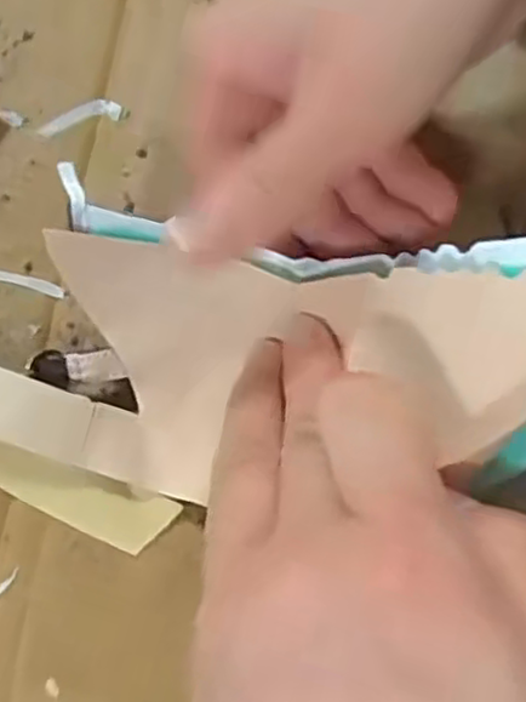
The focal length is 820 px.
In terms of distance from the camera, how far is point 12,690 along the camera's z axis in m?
0.219

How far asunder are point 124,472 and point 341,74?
120 millimetres

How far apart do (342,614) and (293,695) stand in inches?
0.71

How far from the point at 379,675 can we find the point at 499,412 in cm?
6.9

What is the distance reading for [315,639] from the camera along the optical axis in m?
0.159

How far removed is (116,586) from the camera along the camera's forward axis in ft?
0.755

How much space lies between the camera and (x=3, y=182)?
257mm

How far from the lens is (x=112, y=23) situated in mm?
278

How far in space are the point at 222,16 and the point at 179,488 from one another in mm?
129

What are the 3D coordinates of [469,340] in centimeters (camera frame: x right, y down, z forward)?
(4.8, -0.3, 20.1)

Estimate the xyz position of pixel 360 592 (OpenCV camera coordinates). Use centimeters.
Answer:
(1.8, 4.6, 16.0)

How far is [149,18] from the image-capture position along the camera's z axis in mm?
279

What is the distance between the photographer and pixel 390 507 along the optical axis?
166mm

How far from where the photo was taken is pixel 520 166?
0.897 ft

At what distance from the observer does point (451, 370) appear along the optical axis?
0.204 metres

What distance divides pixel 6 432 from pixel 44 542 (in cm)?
3.6

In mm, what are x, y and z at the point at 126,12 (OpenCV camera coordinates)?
(-48, -118, 280)
